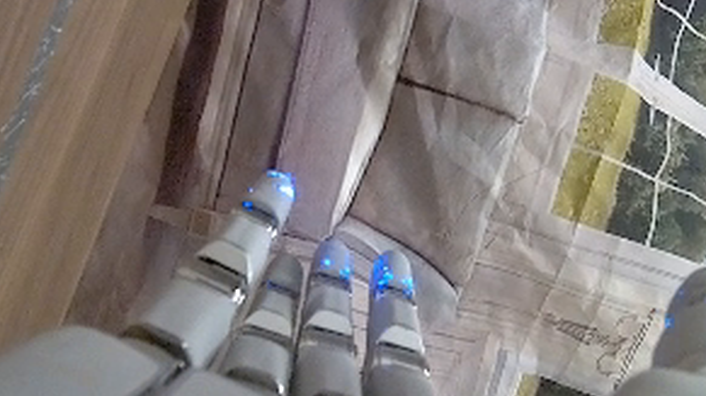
- closer to viewer pixel (559, 142) vs pixel (100, 18): pixel (100, 18)
- closer to viewer pixel (40, 27) vs pixel (525, 159): pixel (40, 27)
- pixel (598, 173) depth value: 60.3cm
- pixel (648, 343) camera depth: 61.5cm
- pixel (212, 180) camera range: 56.4cm
